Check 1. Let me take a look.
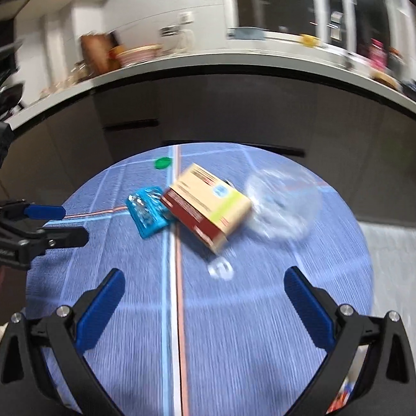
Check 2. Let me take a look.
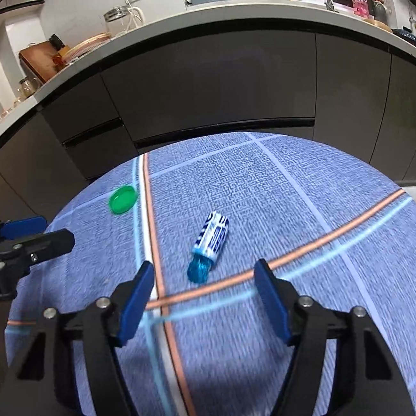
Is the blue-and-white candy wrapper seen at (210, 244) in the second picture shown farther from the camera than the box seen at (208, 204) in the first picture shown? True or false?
False.

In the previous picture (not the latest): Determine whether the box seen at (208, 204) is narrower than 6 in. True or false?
True.

